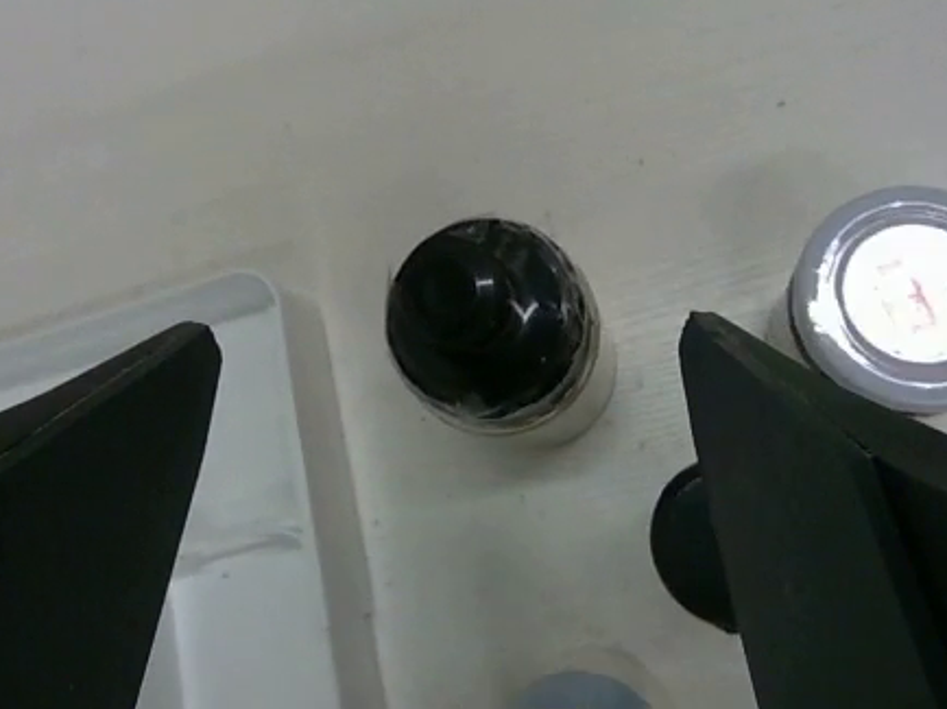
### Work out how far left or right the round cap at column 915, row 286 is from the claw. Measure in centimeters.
12.3 centimeters right.

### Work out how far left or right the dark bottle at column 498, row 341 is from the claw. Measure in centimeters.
1.1 centimeters right.

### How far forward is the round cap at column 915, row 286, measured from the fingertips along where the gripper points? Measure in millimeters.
53 millimeters.

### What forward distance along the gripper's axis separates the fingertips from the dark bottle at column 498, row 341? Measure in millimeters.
42 millimeters.

